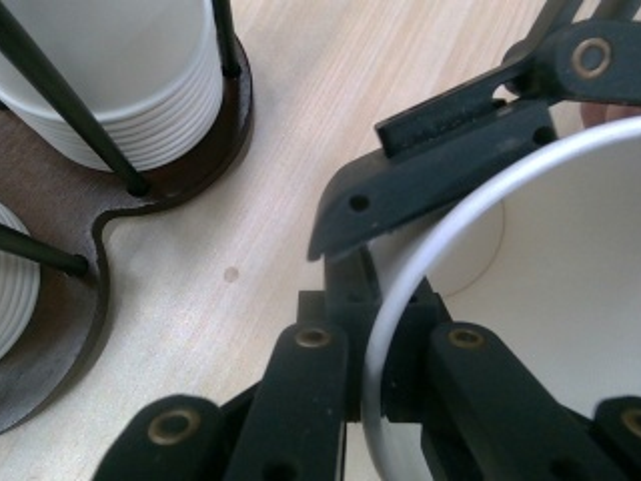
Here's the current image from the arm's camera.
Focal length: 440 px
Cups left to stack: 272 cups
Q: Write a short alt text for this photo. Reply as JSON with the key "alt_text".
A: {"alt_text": "A black gripper at a white cup, beside a dark wooden holder with stacked white cups on a pale wood-grain surface"}
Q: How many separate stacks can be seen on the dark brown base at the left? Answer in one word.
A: Two
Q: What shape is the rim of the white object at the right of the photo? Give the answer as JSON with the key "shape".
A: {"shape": "round"}
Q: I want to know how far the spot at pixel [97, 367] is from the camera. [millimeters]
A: Depth: 167 millimetres.
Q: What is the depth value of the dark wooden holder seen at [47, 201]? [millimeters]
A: That's 166 millimetres.
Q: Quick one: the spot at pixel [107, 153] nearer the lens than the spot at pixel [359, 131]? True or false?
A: True.
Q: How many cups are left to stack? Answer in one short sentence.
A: There are 272 cups left to stack.
